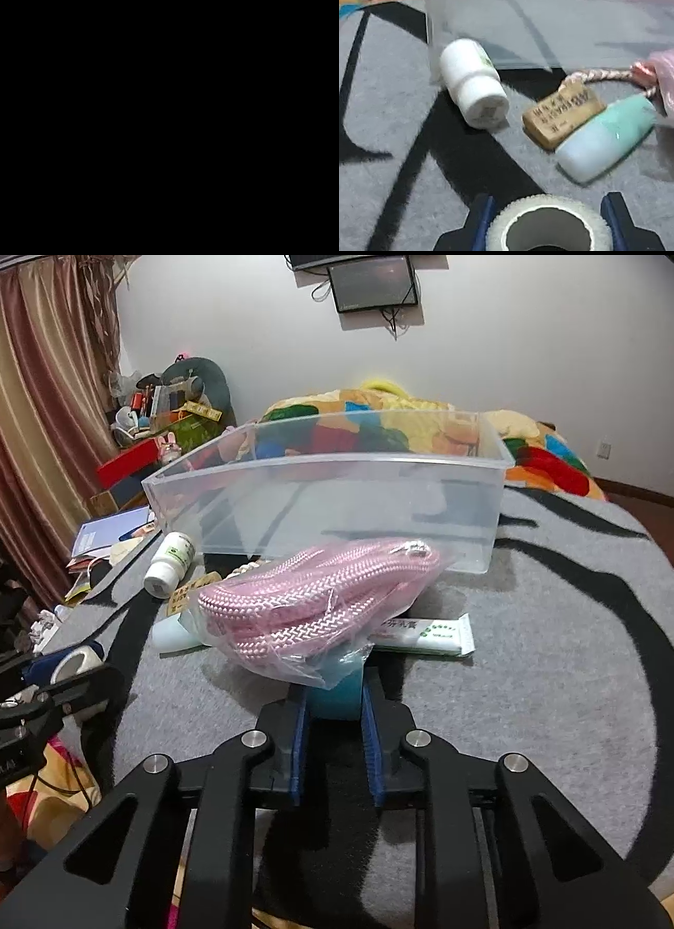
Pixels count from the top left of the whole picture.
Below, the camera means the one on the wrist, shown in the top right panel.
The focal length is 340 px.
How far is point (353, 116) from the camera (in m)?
0.171
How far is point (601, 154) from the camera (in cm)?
15.9
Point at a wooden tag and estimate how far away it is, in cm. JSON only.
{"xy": [564, 117], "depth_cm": 17.4}
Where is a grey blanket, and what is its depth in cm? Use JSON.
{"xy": [357, 203], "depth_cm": 13.0}
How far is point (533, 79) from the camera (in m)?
0.219
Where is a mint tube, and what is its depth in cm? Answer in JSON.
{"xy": [605, 142], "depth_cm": 16.3}
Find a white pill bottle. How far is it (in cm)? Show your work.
Position in the image: (474, 81)
Opposite edges: (451, 98), (496, 72)
Size in the image = √((496 - 451)² + (98 - 72)²) = 52 px
True size ≈ 2.8 cm
Depth = focal length × true size / size in the image = 340 × 2.8 / 52 = 18.3 cm
